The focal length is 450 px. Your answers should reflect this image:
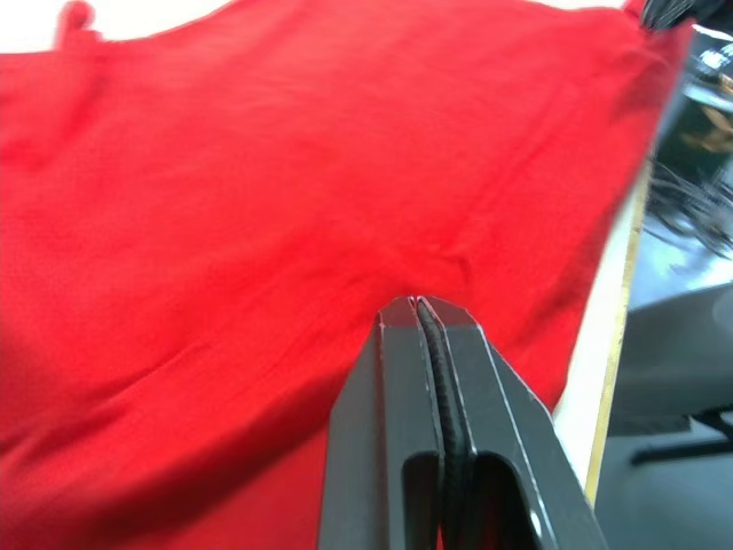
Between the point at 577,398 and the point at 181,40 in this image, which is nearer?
the point at 577,398

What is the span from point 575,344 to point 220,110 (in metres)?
0.201

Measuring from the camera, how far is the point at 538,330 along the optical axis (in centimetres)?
15.3

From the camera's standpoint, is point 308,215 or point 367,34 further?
point 367,34

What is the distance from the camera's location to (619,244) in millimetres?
182

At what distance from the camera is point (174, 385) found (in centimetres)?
12.7

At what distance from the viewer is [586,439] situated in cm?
13.3

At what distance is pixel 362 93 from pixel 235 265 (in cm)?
14.2

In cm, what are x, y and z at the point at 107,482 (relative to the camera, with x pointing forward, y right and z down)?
(10.8, -6.2, 5.0)

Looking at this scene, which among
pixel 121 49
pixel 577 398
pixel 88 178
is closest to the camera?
pixel 577 398

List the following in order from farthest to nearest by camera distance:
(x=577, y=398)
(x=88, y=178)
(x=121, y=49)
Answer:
(x=121, y=49) > (x=88, y=178) > (x=577, y=398)

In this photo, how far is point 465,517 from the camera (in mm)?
61

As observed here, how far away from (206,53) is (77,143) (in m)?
0.109

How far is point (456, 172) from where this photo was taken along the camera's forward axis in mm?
207

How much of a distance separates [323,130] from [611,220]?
0.139m

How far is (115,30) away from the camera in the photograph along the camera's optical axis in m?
0.294

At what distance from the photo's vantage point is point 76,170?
0.645 feet

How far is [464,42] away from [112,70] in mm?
216

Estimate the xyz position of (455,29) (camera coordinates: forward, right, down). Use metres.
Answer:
(0.307, 0.061, -0.169)

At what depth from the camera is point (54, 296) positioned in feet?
0.493

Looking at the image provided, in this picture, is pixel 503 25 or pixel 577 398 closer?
pixel 577 398

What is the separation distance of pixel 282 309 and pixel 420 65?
0.198 m

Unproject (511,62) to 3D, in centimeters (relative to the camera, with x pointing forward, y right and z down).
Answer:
(28.0, 9.1, -13.3)
